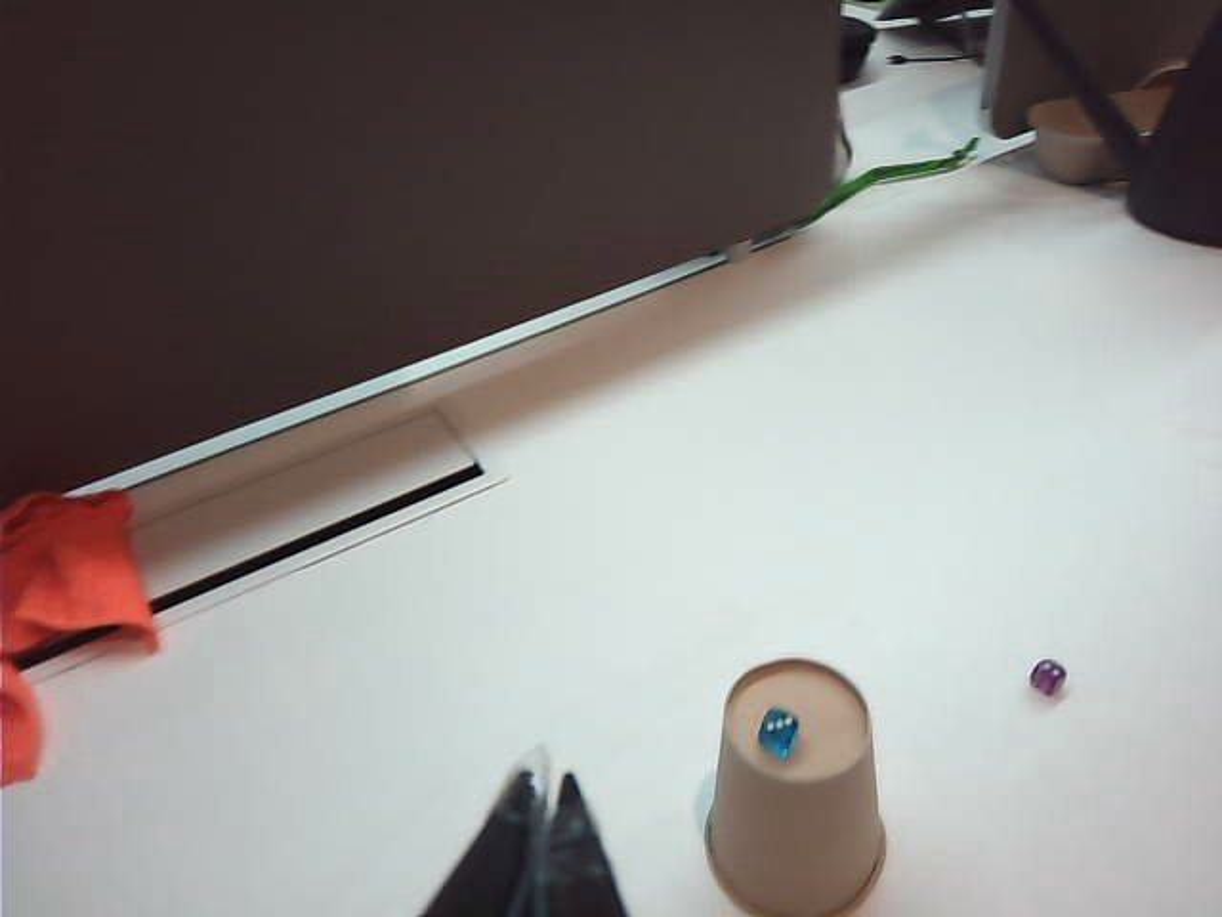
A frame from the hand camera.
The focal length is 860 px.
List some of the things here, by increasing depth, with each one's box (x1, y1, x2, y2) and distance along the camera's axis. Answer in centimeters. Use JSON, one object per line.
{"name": "blue dice", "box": [758, 707, 800, 760], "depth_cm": 30.9}
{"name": "brown paper cup", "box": [706, 659, 884, 917], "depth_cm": 31.3}
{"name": "purple dice", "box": [1029, 659, 1067, 697], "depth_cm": 41.5}
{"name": "orange cloth", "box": [0, 491, 157, 783], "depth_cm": 51.4}
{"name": "dark gray divider panel", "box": [0, 0, 838, 504], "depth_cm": 53.1}
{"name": "black watering can", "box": [1010, 0, 1222, 246], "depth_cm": 73.2}
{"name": "green cable", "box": [794, 138, 980, 229], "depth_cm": 85.9}

